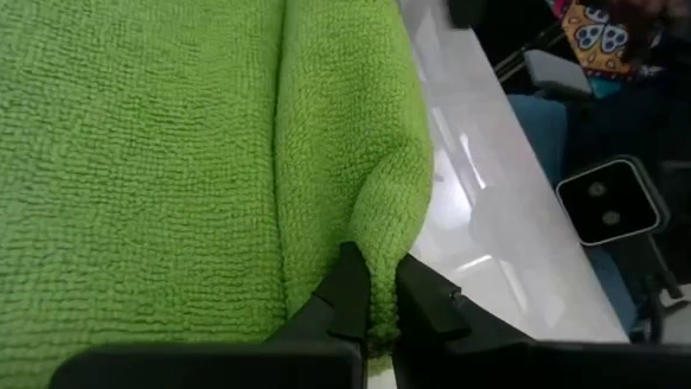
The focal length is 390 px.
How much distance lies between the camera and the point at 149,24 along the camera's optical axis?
12.8cm

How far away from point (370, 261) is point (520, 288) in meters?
0.124

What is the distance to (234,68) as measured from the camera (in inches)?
5.39

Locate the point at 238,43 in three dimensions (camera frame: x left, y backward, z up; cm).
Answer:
(4.0, -14.3, 5.6)

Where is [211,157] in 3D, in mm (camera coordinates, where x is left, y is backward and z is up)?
(42, -119, 12)

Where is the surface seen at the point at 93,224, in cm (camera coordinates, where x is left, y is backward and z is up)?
(6.4, -9.5, -0.8)

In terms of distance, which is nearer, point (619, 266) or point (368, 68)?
point (368, 68)

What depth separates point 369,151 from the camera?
11.6 cm

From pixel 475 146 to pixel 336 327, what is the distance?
0.569ft

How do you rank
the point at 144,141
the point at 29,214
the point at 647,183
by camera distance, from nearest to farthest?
the point at 29,214 → the point at 144,141 → the point at 647,183

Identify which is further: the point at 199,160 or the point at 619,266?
the point at 619,266

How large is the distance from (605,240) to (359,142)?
0.188 meters

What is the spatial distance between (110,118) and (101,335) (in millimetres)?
60

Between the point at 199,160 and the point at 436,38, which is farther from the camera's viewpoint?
the point at 436,38

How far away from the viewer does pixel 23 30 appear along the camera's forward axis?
0.105 m

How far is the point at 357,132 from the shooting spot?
0.392ft

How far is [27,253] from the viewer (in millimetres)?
86

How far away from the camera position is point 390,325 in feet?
0.275

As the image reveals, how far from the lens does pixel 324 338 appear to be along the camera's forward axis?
5.9cm

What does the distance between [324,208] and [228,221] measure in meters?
0.029

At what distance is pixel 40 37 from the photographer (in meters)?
0.107

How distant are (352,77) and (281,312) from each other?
0.251ft

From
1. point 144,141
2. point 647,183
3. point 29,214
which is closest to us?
point 29,214
